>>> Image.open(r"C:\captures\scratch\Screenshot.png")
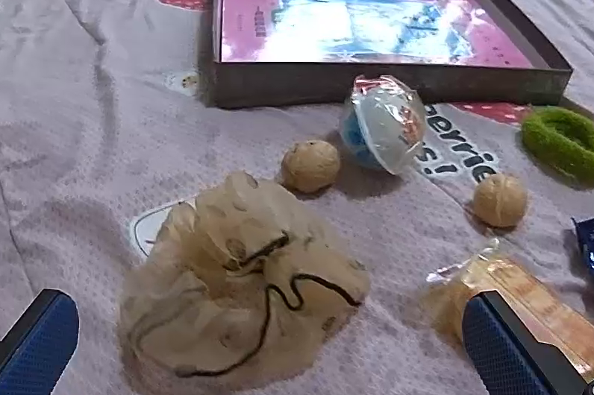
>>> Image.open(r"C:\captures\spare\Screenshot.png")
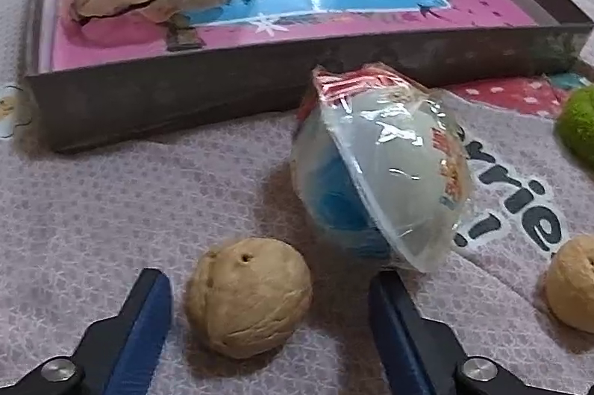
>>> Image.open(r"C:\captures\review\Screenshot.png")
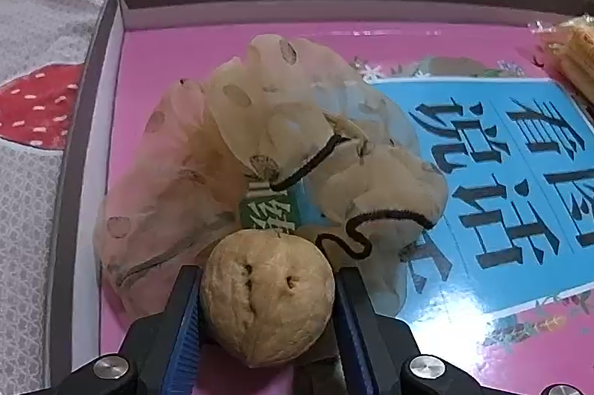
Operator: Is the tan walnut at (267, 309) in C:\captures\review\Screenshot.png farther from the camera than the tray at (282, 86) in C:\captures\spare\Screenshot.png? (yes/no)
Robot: No
